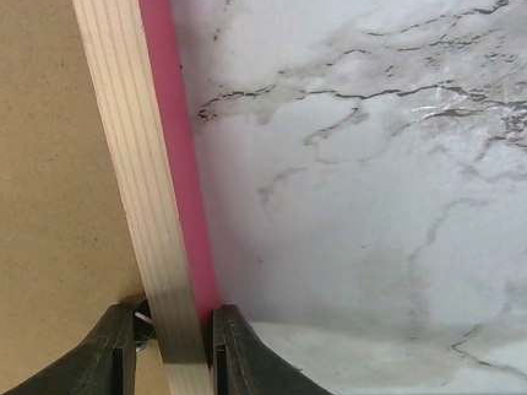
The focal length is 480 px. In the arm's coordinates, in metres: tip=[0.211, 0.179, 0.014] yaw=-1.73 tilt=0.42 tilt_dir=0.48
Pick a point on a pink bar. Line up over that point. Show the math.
Pink bar: pixel (201, 255)
Spot straight below the gripper: (178, 316)
Error right in the image ≈ 0.007 m
Error up in the image ≈ 0.021 m
Image right, in the arm's axes = (cos(yaw), sin(yaw)) = (cos(-1.73), sin(-1.73)) = (-0.159, -0.987)
Image up, in the arm's axes = (-sin(yaw), cos(yaw)) = (0.987, -0.159)
Move = error right × image right + error up × image up = 0.007 × (-0.159, -0.987) + 0.021 × (0.987, -0.159) = (0.020, -0.010) m
New position = tip + move = (0.211, 0.179) + (0.020, -0.010) = (0.231, 0.169) m
Distance to move = √(0.020² + (-0.010)²) = 0.022 m
Lined up before the move (within 0.02 m)? 0.022 ≥ 0.02, so no
